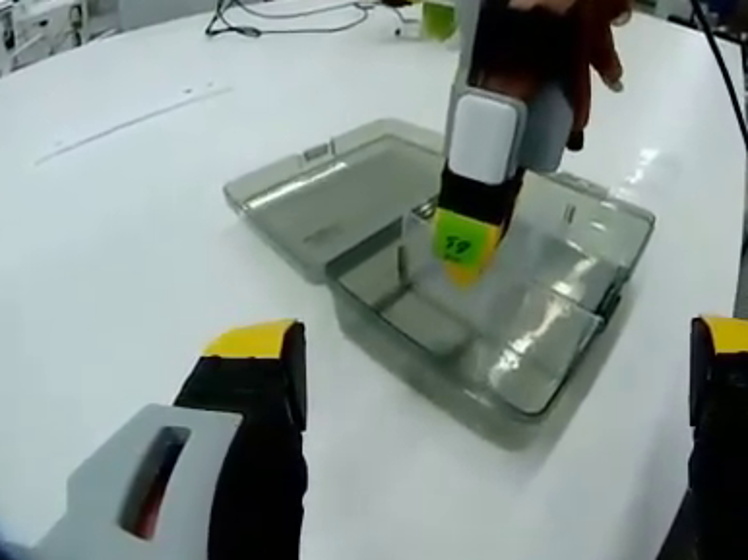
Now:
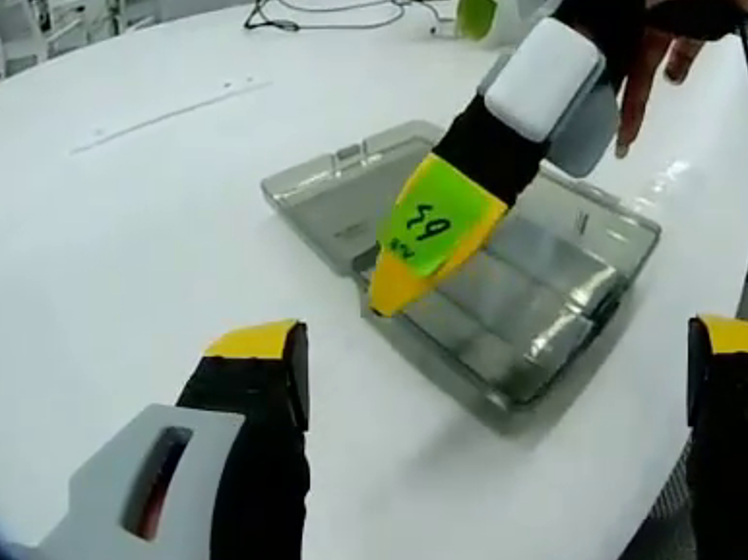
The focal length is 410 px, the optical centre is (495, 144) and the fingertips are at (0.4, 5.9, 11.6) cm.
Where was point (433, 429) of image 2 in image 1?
[428, 446]
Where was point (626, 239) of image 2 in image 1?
[605, 227]
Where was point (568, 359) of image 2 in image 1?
[573, 362]
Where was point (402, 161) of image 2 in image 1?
[373, 160]
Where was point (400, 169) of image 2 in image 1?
[371, 168]
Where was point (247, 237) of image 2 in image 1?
[213, 243]
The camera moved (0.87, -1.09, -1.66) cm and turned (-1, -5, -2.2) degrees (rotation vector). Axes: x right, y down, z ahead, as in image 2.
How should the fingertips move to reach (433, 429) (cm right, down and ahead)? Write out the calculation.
In image 1: (428, 446)
Lens distortion: too large to triangulate
Estimated depth ≈ 16.4 cm
Right of the camera ≈ -3.0 cm
Down from the camera ≈ 14.0 cm
From the fingertips = (right, down, depth) - fingertips = (-3.0, 14.0, 16.4) - (0.4, 5.9, 11.6) = (-3.4, 8.1, 4.8) cm
Would closing now pinch that exact spot? no
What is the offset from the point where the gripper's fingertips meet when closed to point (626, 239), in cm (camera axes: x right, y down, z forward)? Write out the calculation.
In image 1: (605, 227)
Lens distortion: too large to triangulate
Estimated depth ≈ 26.7 cm
Right of the camera ≈ 9.1 cm
Down from the camera ≈ 6.6 cm
From the fingertips = (right, down, depth) - fingertips = (9.1, 6.6, 26.7) - (0.4, 5.9, 11.6) = (8.7, 0.7, 15.1) cm
Would closing now pinch that exact spot? no
